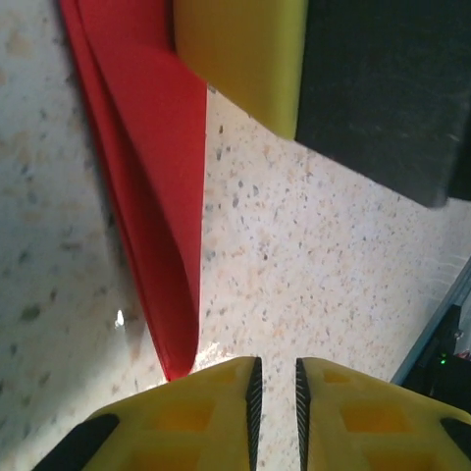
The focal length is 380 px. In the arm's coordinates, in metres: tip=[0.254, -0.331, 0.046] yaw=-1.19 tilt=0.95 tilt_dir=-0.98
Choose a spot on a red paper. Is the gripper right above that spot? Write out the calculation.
Red paper: pixel (146, 102)
Going straight down, the gripper lands at: (191, 332)
Error right in the picture ≈ -0.008 m
Error up in the picture ≈ 0.064 m
Picture right, in the arm's axes = (cos(yaw), sin(yaw)) = (cos(-1.19), sin(-1.19)) = (0.372, -0.928)
Picture up, in the arm's axes = (-sin(yaw), cos(yaw)) = (0.928, 0.372)
Move = error right × picture right + error up × picture up = -0.008 × (0.372, -0.928) + 0.064 × (0.928, 0.372) = (0.056, 0.031) m
Goal = tip + move = (0.254, -0.331) + (0.056, 0.031) = (0.310, -0.300) m
Distance to move = √(0.056² + 0.031²) = 0.064 m
Lined up (within 0.02 m)? 0.064 ≥ 0.02, so no
